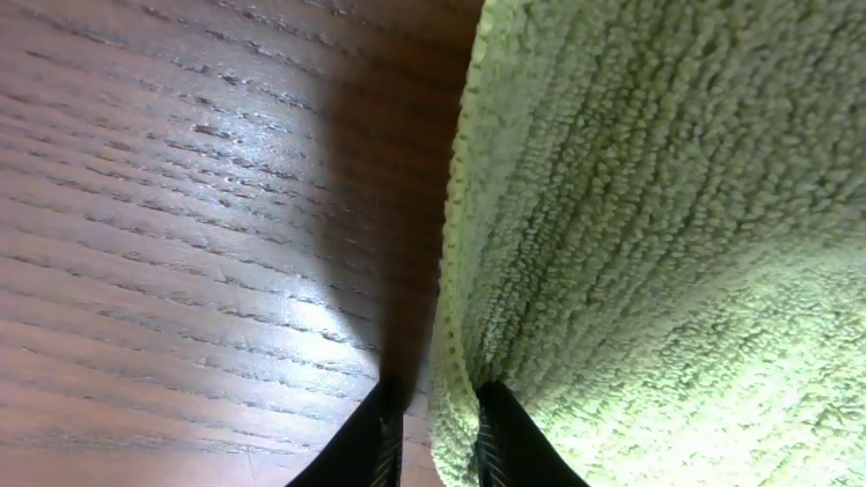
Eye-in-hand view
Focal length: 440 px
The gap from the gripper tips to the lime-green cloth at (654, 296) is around 5.0 centimetres.
